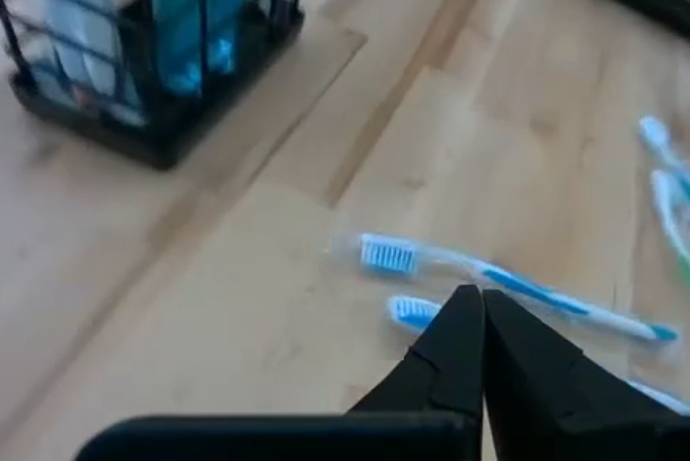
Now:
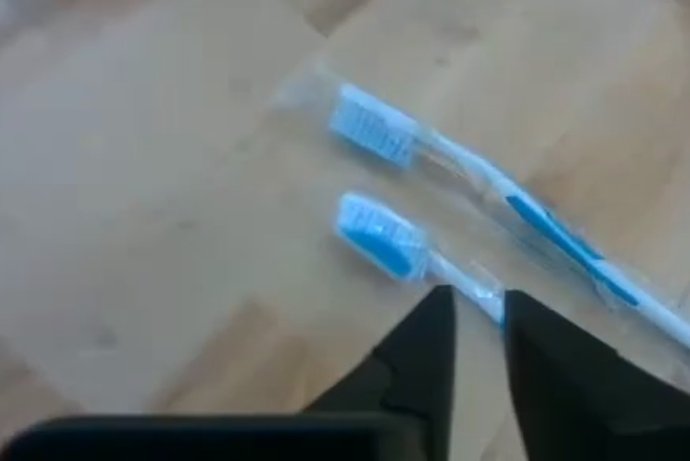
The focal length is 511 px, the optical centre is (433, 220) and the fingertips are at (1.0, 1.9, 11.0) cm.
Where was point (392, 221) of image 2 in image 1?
[424, 304]
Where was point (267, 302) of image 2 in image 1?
[364, 380]
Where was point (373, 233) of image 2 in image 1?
[416, 315]
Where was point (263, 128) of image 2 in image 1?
[318, 276]
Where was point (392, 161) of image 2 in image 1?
[406, 271]
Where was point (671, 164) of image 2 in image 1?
[569, 223]
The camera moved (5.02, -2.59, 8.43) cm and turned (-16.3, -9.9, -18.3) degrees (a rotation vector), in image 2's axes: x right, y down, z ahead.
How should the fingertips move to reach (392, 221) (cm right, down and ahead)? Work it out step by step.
Same point in image 1: (424, 304)
Lens distortion: small
Without the rotation = (424, 304) rotated by (16.3, 9.9, 18.3) degrees = (509, 167)
Parallax in x = 509 − 392 = 117 px
Pixels from centre = 509 − 433 = 76 px
Depth = (focal length × move right − pixels from centre × move ahead) ÷ parallax = (511 × 5.02 − 76 × 8.43) ÷ 117 = (2565.22 − 640.68) ÷ 117 = 1924.54 ÷ 117 = 16.4 cm
Right of the camera = (x − centre x) × depth ÷ focal length = (392 − 433) × 16.4 ÷ 511 = -1.3 cm
Down from the camera = (y − centre y) × depth ÷ focal length = (221 − 220) × 16.4 ÷ 511 = 0.0 cm
From the fingertips = (right, down, depth) − fingertips = (-1.3, 0.0, 16.4) − (1.0, 1.9, 11.0) = (-2.3, -1.9, 5.4) cm
Between the fingers? no
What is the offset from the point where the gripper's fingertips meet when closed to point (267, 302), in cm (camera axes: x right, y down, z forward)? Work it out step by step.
Same point in image 1: (364, 380)
Lens distortion: small
Without the rotation = (364, 380) rotated by (16.3, 9.9, 18.3) degrees = (431, 216)
Parallax in x = 431 − 267 = 164 px
Pixels from centre = 431 − 433 = -2 px
Depth = (focal length × move right − pixels from centre × move ahead) ÷ parallax = (511 × 5.02 − (-2) × 8.43) ÷ 164 = (2565.22 − (-16.86)) ÷ 164 = 2582.08 ÷ 164 = 15.7 cm
Right of the camera = (x − centre x) × depth ÷ focal length = (267 − 433) × 15.7 ÷ 511 = -5.1 cm
Down from the camera = (y − centre y) × depth ÷ focal length = (302 − 220) × 15.7 ÷ 511 = 2.5 cm
From the fingertips = (right, down, depth) − fingertips = (-5.1, 2.5, 15.7) − (1.0, 1.9, 11.0) = (-6.1, 0.6, 4.7) cm
Between the fingers? no
